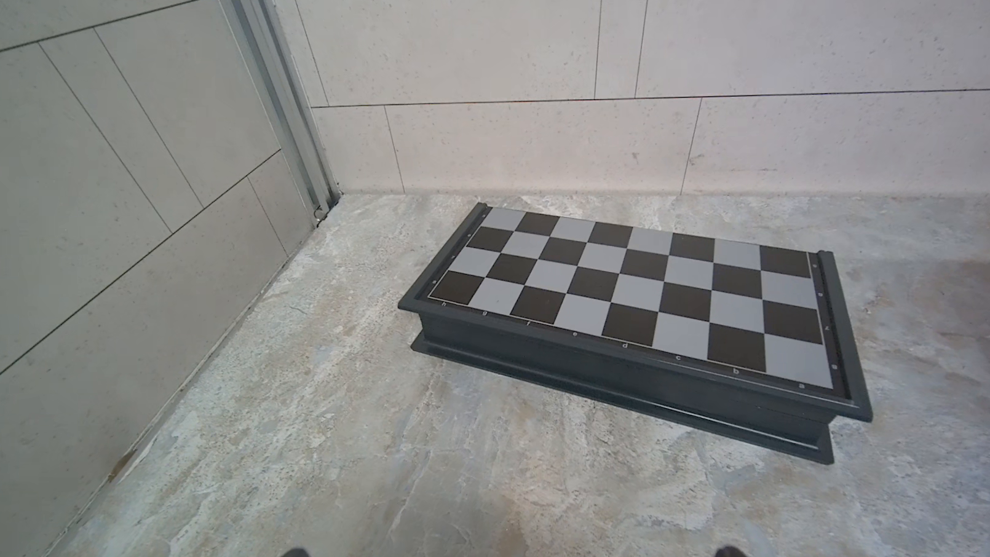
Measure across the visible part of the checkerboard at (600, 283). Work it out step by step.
Actual span ≈ 22.5 cm
Edges: (451, 256), (829, 325)
Apparent span = sqrt((829 - 451)^2 + (325 - 256)^2) = 384 px
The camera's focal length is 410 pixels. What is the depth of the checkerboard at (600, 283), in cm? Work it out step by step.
Depth = focal length * actual span / apparent span = 410 * 22.5 / 384 = 24.0 cm
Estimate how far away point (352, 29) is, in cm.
37.9
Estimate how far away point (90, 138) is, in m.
0.265
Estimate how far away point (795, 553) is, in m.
0.177
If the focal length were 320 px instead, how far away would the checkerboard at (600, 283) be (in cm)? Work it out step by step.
Depth = focal length * actual span / apparent span = 320 * 22.5 / 384 = 18.8 cm
